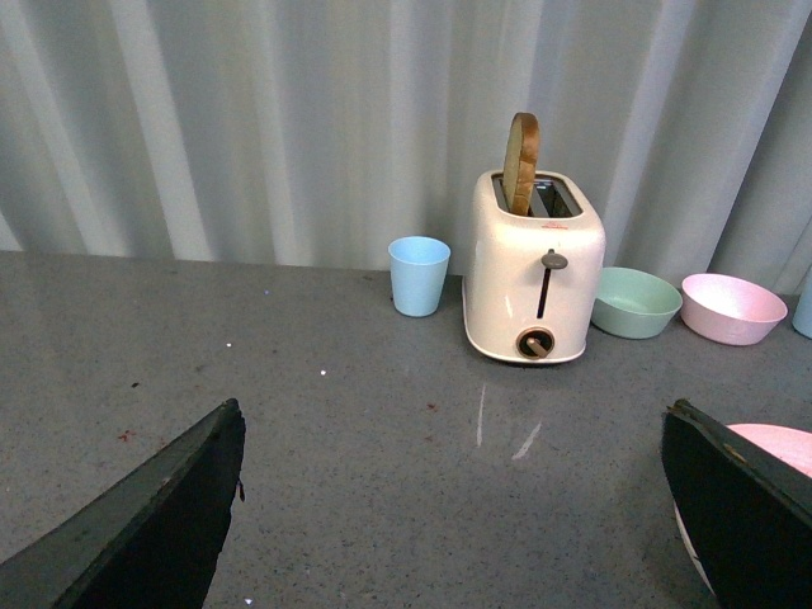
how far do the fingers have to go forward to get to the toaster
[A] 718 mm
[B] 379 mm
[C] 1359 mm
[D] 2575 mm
B
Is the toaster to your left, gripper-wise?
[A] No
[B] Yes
A
